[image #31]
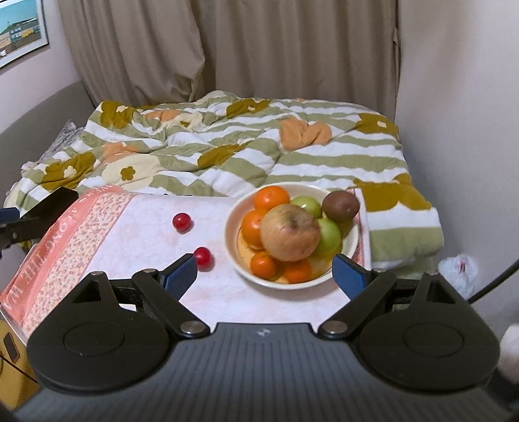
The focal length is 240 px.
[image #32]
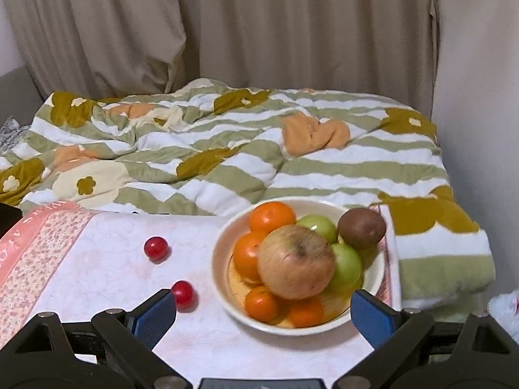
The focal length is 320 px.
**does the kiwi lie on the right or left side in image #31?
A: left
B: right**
B

